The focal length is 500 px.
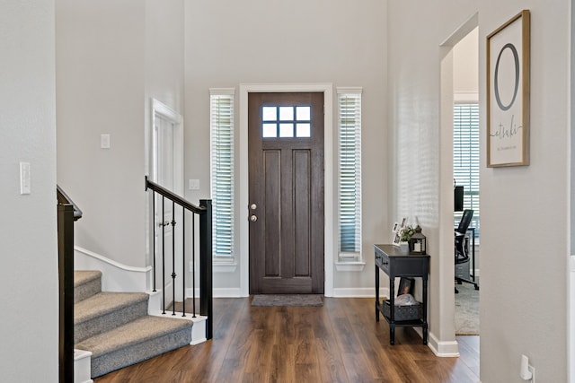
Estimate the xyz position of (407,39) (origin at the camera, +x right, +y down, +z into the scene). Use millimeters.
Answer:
(1099, -1400, 4602)

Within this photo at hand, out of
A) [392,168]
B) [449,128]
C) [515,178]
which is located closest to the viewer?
[515,178]

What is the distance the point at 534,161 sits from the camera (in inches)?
89.4

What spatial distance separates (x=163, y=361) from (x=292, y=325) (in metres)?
1.29

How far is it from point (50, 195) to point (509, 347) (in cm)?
231

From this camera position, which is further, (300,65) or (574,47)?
(300,65)

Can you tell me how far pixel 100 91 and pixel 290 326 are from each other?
2552 millimetres

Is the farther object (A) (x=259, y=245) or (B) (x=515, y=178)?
(A) (x=259, y=245)

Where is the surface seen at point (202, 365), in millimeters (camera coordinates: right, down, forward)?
(-578, 1187, 3418)

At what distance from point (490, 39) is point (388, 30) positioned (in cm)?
292

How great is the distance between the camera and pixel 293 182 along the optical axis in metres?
5.58

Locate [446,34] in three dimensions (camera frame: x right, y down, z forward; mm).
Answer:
(1093, -1083, 3459)

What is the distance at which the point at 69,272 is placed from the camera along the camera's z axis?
270 cm

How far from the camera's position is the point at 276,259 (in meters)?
5.60

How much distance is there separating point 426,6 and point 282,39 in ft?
6.50

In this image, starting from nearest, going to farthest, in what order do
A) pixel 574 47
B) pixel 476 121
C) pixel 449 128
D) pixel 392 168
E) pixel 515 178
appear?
pixel 574 47 < pixel 515 178 < pixel 449 128 < pixel 392 168 < pixel 476 121

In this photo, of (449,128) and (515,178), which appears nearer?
(515,178)

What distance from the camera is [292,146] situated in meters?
5.57

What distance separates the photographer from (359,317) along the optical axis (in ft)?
15.3

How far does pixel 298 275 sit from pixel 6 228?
13.5 feet

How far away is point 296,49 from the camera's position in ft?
18.2

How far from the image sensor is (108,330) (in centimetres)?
357

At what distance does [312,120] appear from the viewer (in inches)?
220
